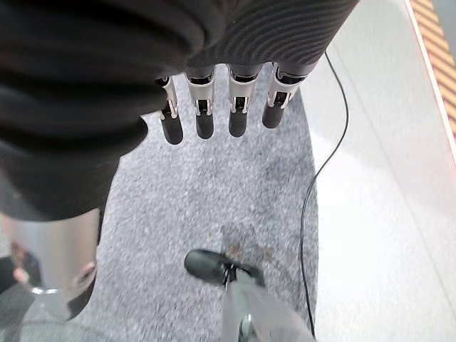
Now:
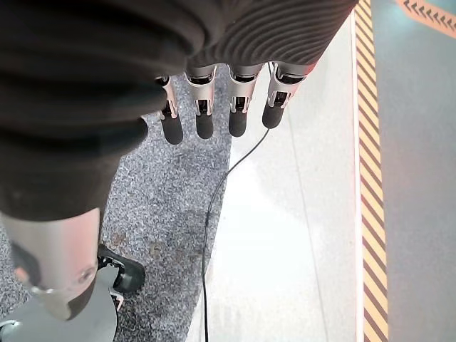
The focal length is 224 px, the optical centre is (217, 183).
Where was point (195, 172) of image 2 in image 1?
[285, 181]
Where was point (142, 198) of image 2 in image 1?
[246, 210]
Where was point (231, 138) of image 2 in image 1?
[310, 142]
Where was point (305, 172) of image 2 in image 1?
[396, 160]
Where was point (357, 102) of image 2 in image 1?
[434, 76]
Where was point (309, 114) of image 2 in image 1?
[385, 101]
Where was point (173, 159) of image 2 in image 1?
[263, 172]
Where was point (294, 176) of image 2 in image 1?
[385, 166]
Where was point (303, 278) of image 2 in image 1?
[420, 268]
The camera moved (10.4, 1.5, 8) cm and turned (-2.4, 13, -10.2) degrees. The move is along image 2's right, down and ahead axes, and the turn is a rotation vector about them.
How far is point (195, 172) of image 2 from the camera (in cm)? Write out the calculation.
In image 1: (285, 181)
Lens distortion: small
With the camera's turn undone = (285, 181) rotated by (2.4, -13, 10.2) degrees = (233, 179)
Disparity in x = 233 - 195 = 38 px
Pixels from centre = 233 - 217 = 16 px
Depth = (focal length * move right - pixels from centre * move ahead) / disparity = (224 * 10.4 - 16 * 8) / 38 = (2329.6 - 128) / 38 = 2201.6 / 38 = 57.9 cm
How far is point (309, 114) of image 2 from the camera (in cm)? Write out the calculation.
In image 1: (385, 101)
Lens distortion: small
With the camera's turn undone = (385, 101) rotated by (2.4, -13, 10.2) degrees = (328, 125)
Disparity in x = 328 - 309 = 19 px
Pixels from centre = 328 - 217 = 111 px
Depth = (focal length * move right - pixels from centre * move ahead) / disparity = (224 * 10.4 - 111 * 8) / 19 = (2329.6 - 888) / 19 = 1441.6 / 19 = 75.9 cm
